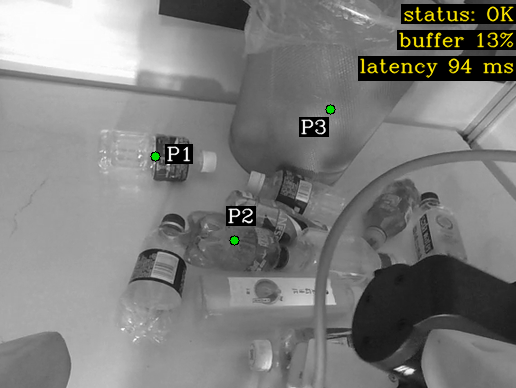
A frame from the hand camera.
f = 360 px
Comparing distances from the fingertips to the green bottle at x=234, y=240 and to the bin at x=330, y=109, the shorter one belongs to the green bottle.
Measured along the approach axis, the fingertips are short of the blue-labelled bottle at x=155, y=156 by 39 centimeters.
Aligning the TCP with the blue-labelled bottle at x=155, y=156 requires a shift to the left.
